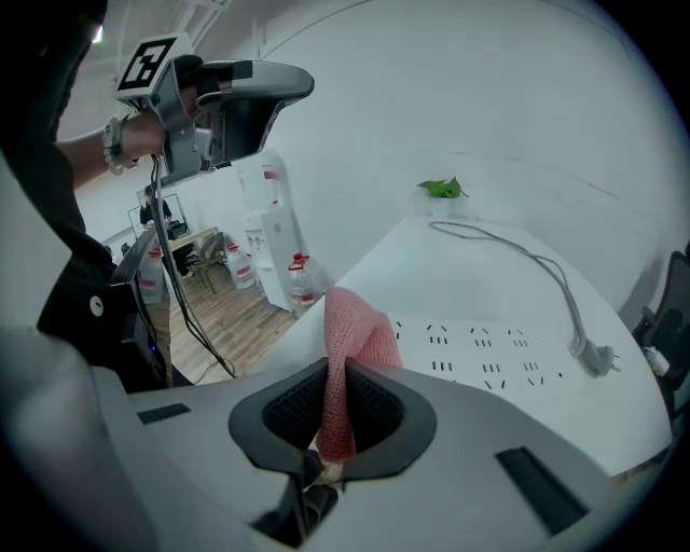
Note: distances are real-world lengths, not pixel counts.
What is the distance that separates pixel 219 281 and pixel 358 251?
7.191ft

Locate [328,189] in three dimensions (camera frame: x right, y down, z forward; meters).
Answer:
(-0.096, -0.573, 0.976)

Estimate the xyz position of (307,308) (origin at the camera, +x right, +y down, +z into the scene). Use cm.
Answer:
(-27.5, 23.8, 124.4)

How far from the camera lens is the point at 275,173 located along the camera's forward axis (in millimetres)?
1028

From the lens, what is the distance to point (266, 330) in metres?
1.259

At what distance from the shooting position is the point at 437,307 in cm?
20.6

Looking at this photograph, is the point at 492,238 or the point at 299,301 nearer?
the point at 492,238

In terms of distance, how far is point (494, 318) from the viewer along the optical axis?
0.558 ft

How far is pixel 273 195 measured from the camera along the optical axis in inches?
42.83

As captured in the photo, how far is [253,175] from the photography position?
0.927 meters

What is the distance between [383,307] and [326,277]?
1187 millimetres

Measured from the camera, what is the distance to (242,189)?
0.985m

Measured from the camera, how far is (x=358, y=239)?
1054mm

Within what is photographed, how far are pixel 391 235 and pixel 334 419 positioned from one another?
1.617 feet

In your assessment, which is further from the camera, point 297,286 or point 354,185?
point 297,286

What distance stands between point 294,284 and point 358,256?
0.496 m

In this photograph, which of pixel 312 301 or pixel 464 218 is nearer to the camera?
pixel 464 218
